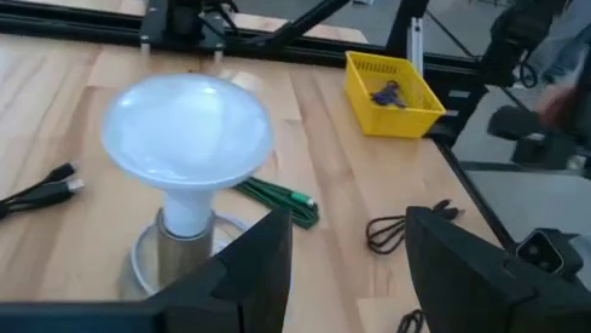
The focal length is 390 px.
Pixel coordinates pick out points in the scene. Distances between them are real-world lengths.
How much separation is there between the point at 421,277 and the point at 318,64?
24.34 inches

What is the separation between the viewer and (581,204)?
1.966m

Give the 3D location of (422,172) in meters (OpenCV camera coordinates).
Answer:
(0.168, 0.008, 0.508)

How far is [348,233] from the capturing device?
0.407 metres

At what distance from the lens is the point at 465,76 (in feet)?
2.420

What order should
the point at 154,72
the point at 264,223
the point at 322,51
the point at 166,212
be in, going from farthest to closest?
the point at 322,51
the point at 154,72
the point at 166,212
the point at 264,223

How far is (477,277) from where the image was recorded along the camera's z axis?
0.067 meters

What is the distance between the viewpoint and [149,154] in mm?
201

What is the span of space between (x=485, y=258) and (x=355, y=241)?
1.098ft

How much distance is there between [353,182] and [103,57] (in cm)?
39.7

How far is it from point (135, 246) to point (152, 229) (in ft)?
0.090

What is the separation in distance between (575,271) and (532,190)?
6.136 feet

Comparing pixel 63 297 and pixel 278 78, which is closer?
pixel 63 297

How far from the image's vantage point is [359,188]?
460mm

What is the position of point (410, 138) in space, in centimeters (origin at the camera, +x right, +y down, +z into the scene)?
(16.8, -4.0, 56.1)

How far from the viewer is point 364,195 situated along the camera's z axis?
453 millimetres

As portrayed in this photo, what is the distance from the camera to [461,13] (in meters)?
3.708

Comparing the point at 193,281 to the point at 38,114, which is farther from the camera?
the point at 38,114

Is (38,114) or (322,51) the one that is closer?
(38,114)

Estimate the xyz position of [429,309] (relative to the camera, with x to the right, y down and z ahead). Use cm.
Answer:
(3.1, 3.3, 8.9)

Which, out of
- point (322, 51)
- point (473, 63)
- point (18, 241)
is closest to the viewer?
point (18, 241)

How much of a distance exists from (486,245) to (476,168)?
7.051 ft

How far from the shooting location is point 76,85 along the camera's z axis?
506 millimetres
